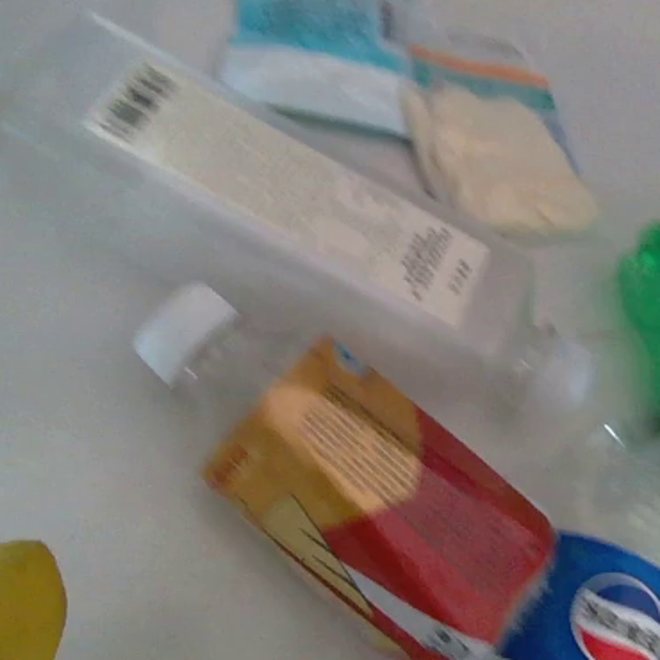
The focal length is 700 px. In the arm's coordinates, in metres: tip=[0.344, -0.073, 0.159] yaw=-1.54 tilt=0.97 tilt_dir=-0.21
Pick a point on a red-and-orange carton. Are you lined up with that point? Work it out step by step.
Red-and-orange carton: at (382, 503)
Where the gripper would land if lowered straight down: (262, 633)
Gap right in the image ≈ 0.021 m
Gap up in the image ≈ 0.028 m
Image right, in the arm's axes = (cos(yaw), sin(yaw)) = (cos(-1.54), sin(-1.54)) = (0.031, -1.000)
Image up, in the arm's axes = (-sin(yaw), cos(yaw)) = (1.000, 0.031)
Move = gap right × image right + gap up × image up = 0.021 × (0.031, -1.000) + 0.028 × (1.000, 0.031) = (0.029, -0.020) m
Target = tip + move = (0.344, -0.073) + (0.029, -0.020) = (0.373, -0.093) m
Length of the move = √(0.029² + (-0.020)²) = 0.035 m
Lined up (within 0.02 m)? 0.035 ≥ 0.02, so no
